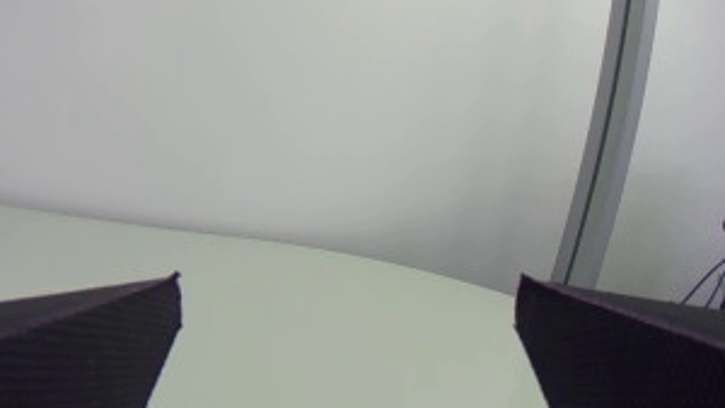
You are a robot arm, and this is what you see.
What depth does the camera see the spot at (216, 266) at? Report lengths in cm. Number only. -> 67.7
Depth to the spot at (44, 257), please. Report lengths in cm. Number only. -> 56.5
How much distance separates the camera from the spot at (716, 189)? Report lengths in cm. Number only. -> 116.3
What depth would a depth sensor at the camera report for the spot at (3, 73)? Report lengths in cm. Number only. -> 65.0
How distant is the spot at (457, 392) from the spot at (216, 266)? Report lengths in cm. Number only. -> 34.4
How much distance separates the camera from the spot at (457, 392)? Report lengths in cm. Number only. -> 49.1
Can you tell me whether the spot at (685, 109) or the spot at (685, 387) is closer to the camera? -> spot at (685, 387)
